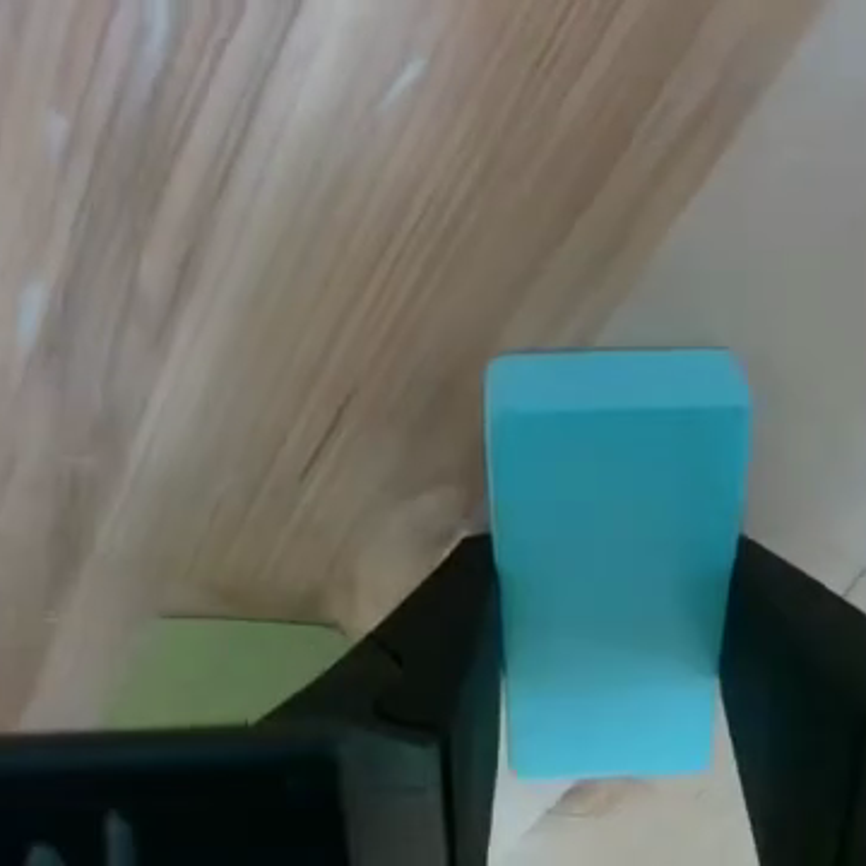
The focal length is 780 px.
1. The light blue block at (617, 424) is how far from the camera, in cm?
About 8.4 cm from the camera.
2. Planning a pinch grasp: is the light blue block at (617, 424) narrower than the 6 cm finger gap?
yes
